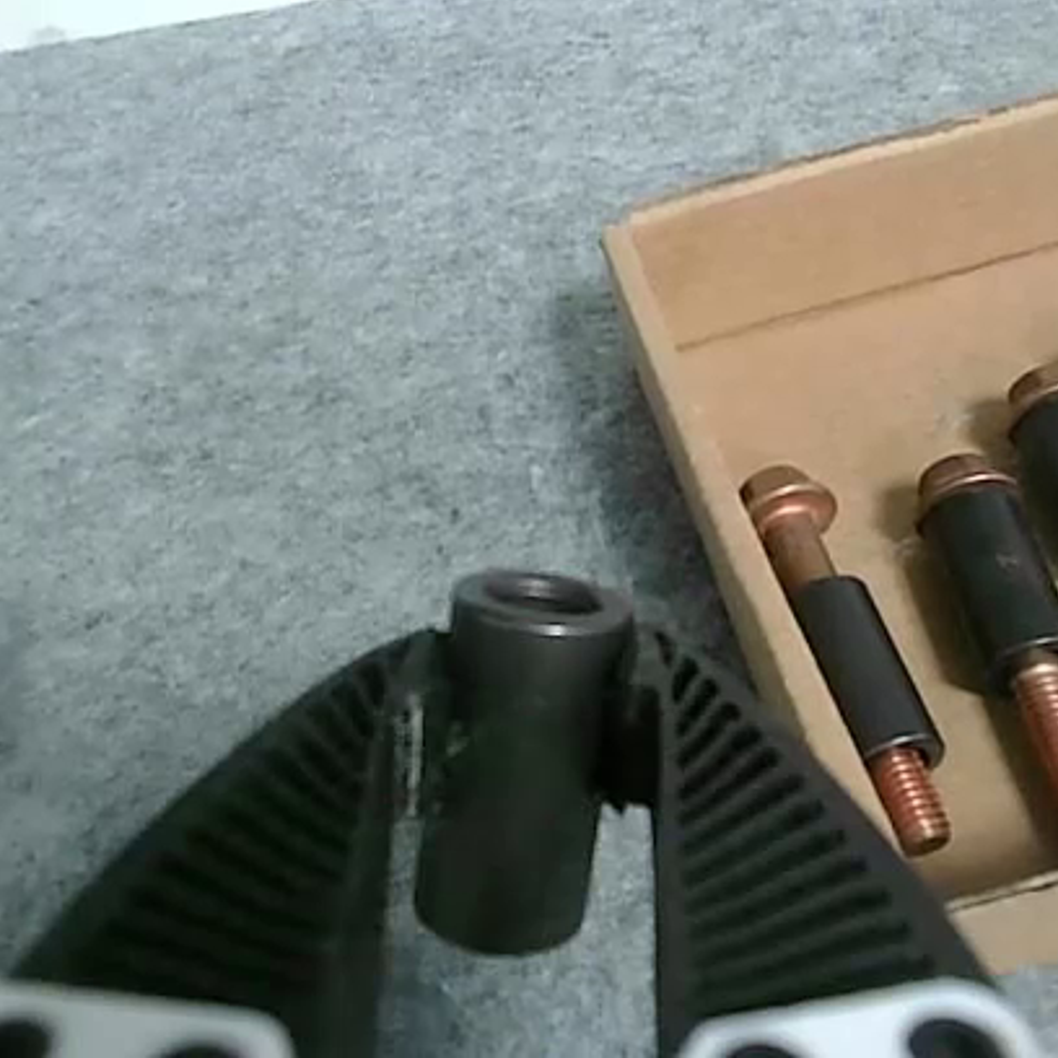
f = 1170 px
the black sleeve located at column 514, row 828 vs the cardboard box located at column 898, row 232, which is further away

It would be the cardboard box.

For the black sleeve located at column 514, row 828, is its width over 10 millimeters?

Yes.

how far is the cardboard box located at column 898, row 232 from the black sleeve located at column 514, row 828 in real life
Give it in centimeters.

Somewhere around 18.3 centimeters.

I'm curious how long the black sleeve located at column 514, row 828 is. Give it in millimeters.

Probably 40 millimeters.

